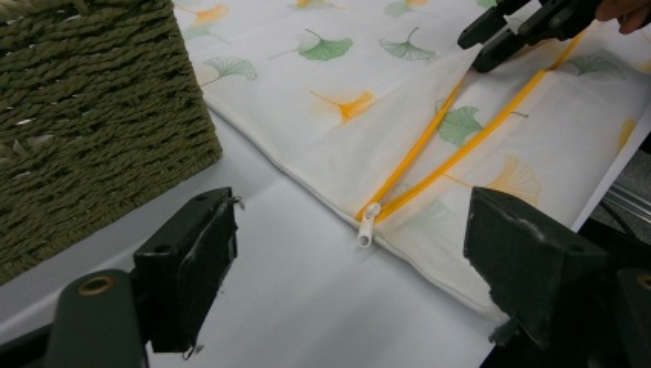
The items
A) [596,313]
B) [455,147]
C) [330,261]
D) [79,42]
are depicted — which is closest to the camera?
[596,313]

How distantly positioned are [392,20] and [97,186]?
32.1 cm

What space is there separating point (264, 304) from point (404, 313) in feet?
0.222

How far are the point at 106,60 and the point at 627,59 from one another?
412 mm

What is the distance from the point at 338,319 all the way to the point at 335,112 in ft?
0.503

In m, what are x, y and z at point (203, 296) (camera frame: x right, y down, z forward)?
(-0.028, 0.026, 0.076)

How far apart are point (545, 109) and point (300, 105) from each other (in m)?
0.195

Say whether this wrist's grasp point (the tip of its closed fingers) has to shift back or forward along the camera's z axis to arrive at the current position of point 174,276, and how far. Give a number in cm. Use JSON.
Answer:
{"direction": "back", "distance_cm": 4.7}

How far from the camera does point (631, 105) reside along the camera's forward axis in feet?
0.874

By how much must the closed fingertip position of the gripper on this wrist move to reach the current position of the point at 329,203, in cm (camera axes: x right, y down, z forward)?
(-0.8, 0.5, 8.7)

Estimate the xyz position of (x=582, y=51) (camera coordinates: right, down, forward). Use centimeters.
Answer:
(24.7, -12.6, 31.5)

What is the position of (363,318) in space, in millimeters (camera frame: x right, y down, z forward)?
(19, 64, 158)

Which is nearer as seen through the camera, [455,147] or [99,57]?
[99,57]

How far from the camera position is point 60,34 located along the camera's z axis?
12.9cm

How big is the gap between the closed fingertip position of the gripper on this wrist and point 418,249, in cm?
8.5

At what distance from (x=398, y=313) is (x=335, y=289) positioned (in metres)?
0.032

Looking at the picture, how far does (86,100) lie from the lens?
0.487 feet

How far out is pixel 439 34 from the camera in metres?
0.339

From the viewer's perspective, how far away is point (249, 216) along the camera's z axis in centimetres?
19.3

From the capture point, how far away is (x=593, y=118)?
10.05 inches

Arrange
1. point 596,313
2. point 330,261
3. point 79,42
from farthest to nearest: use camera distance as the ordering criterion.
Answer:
point 330,261, point 79,42, point 596,313

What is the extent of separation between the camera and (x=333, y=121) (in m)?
0.247

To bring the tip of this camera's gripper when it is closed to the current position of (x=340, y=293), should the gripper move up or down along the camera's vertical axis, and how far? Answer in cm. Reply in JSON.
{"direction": "down", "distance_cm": 4.8}

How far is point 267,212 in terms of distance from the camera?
19.6cm

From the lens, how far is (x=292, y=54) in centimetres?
30.7

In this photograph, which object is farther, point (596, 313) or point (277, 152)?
point (277, 152)

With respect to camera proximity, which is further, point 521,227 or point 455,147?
point 455,147
